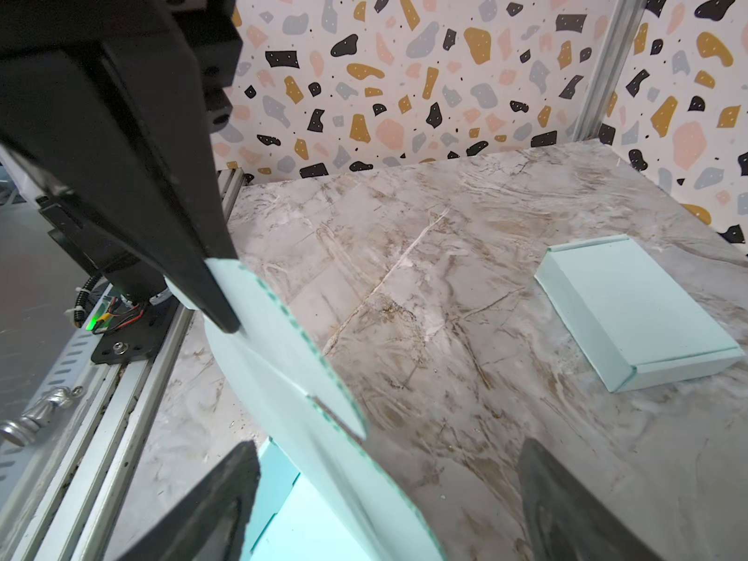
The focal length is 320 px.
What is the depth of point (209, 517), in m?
0.069
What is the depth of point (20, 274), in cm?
46.3
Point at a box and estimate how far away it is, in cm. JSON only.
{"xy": [649, 337], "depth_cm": 28.6}
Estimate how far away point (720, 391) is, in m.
0.291
